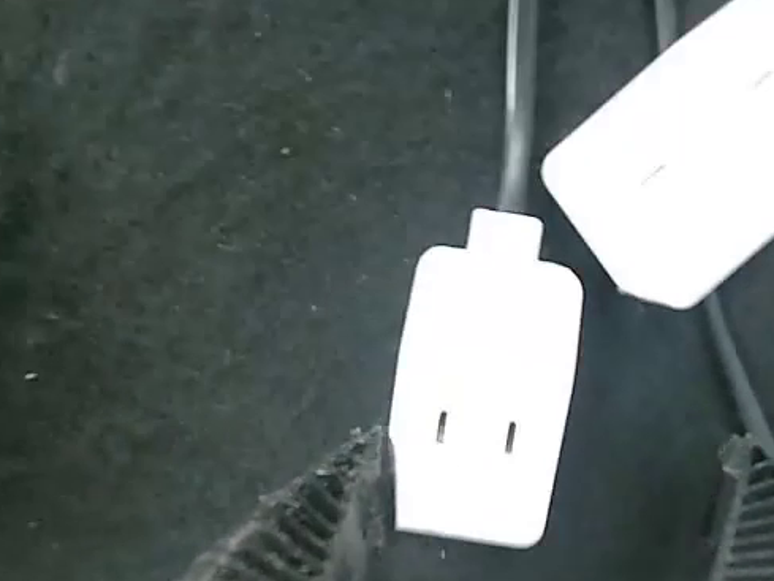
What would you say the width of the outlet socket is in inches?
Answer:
1.2 inches
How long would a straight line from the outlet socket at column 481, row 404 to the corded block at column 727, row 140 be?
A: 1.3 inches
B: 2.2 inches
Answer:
B: 2.2 inches
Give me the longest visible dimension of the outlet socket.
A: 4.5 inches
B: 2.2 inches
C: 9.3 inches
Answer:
B: 2.2 inches
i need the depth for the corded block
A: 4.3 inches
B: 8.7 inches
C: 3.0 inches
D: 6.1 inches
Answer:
A: 4.3 inches
